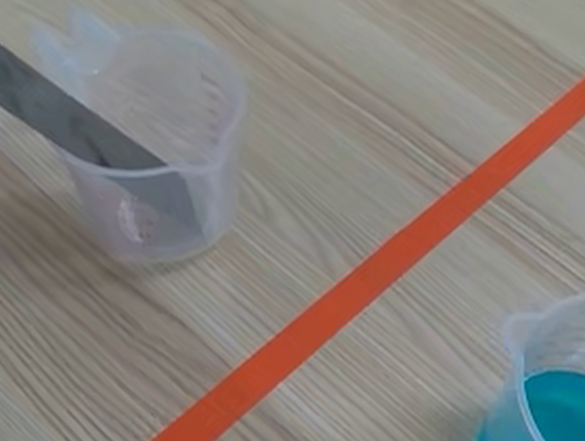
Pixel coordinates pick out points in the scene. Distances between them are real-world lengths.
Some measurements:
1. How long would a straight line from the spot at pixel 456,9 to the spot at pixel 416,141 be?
Straight line: 13.5 cm.
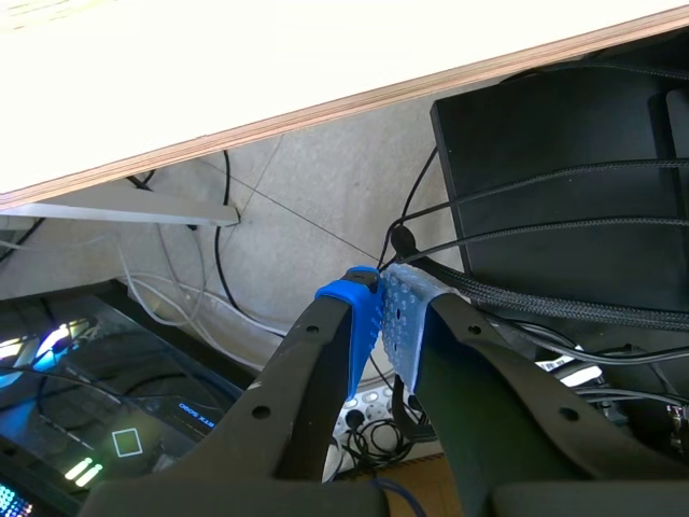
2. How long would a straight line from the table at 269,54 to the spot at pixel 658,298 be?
Straight line: 34.9 cm.
